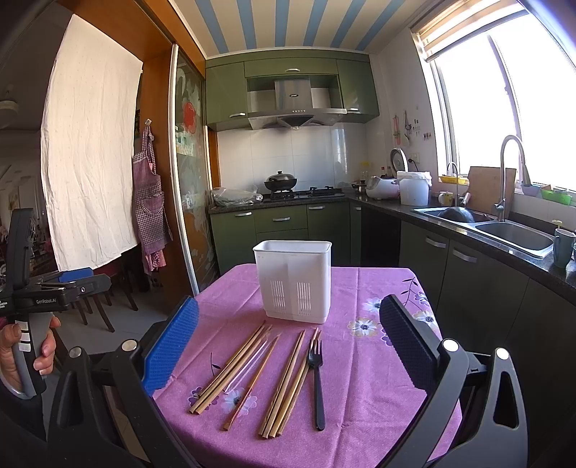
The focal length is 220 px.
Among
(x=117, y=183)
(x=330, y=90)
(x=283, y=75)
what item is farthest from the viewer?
(x=330, y=90)

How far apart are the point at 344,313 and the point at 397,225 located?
88.2 cm

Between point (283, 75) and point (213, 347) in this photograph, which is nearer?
point (213, 347)

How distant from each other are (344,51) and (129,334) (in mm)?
3396

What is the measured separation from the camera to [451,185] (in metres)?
1.22

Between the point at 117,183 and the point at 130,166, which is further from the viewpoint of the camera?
the point at 130,166

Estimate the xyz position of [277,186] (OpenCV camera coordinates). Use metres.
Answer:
(-0.088, -0.489, 2.091)

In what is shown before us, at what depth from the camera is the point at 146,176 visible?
1238mm

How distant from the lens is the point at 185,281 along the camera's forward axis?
148.2 centimetres

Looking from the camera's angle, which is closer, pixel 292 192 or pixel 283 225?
pixel 283 225

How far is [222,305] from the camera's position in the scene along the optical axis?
52.6 centimetres

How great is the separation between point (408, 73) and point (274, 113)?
51.68 inches

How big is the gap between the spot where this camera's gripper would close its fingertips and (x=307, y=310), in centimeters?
31.5

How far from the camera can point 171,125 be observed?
1182 millimetres

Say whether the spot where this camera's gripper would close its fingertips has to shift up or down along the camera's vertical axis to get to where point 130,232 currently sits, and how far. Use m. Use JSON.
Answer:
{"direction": "up", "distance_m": 0.072}

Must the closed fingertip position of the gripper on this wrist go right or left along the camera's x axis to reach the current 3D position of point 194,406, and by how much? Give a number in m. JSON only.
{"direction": "left", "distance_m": 0.133}

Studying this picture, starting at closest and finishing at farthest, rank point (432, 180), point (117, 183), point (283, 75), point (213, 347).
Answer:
point (213, 347) → point (117, 183) → point (432, 180) → point (283, 75)

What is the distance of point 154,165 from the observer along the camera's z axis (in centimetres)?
127.7

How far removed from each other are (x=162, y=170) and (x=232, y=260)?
107.9 centimetres

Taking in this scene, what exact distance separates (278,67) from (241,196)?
4.563ft

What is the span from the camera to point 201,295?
0.58 meters

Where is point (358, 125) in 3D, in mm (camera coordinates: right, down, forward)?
(853, -1329, 2302)

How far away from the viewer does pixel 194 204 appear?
1.66 metres

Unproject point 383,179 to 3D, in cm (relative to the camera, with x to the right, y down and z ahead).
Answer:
(73.3, -44.0, 152.6)

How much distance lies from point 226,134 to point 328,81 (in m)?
1.29

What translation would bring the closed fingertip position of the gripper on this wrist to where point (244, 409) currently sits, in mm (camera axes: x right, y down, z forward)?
(-60, 203, 109)

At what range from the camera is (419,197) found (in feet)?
4.02
